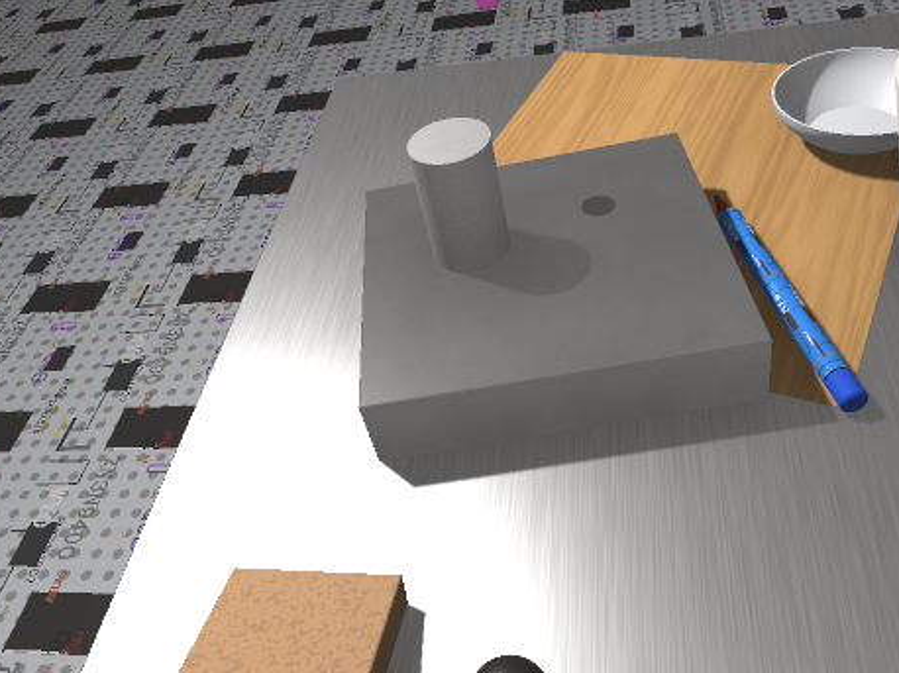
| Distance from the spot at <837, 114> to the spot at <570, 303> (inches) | 8 |
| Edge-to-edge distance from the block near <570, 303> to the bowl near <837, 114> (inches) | 2 |
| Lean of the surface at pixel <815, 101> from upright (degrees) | 52 |
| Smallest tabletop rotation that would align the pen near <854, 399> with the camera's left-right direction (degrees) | 81 |
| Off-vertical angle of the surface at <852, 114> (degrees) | 88 |
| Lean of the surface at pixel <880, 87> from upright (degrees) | 48 |
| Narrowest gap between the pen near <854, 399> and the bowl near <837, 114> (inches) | 2 |
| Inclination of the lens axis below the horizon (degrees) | 42 |
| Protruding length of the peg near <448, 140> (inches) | 2 |
